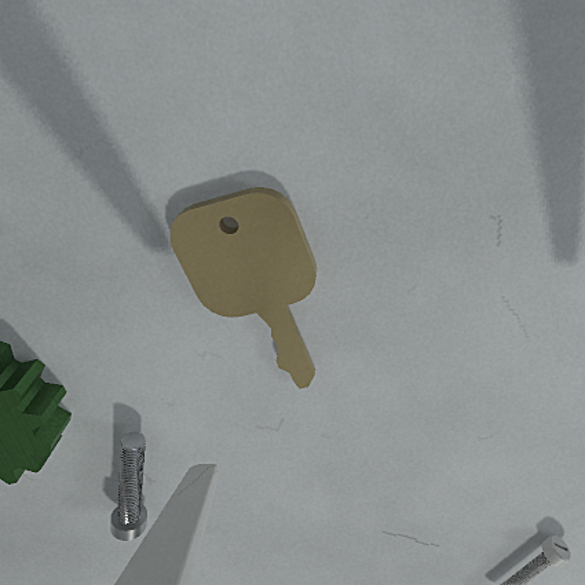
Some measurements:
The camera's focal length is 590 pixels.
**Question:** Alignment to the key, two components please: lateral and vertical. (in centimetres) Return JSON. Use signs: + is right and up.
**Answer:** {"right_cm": -3.5, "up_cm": 3.2}

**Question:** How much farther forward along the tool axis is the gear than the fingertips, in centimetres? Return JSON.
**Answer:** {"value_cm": 2.1}

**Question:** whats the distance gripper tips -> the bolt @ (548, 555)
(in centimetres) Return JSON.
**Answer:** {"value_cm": 7.6}

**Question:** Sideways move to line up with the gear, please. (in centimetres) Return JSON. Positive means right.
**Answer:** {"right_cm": -9.3}

